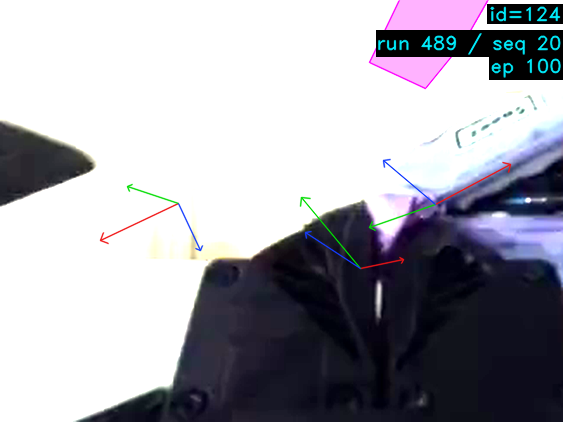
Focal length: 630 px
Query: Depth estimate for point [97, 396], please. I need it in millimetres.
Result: 440 mm
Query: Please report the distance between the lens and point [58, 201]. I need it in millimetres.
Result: 476 mm
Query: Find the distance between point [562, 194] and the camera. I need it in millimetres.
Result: 214 mm
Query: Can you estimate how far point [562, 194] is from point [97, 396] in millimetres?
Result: 337 mm
